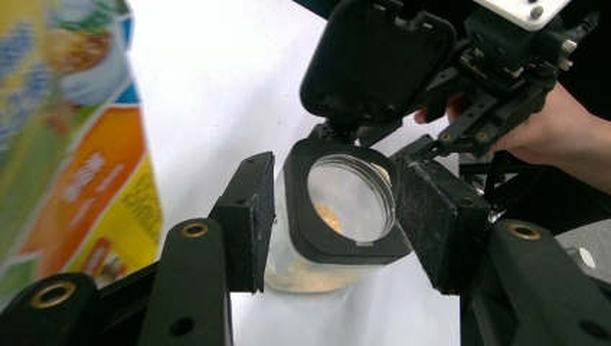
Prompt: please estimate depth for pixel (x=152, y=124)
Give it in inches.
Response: 9.8 inches

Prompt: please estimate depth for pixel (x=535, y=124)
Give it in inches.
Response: 9.3 inches

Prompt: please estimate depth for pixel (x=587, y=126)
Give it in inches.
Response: 9.7 inches

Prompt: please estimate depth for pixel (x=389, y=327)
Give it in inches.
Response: 9.2 inches

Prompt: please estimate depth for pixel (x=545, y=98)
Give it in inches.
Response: 8.3 inches

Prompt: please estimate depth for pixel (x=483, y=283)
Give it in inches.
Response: 2.8 inches

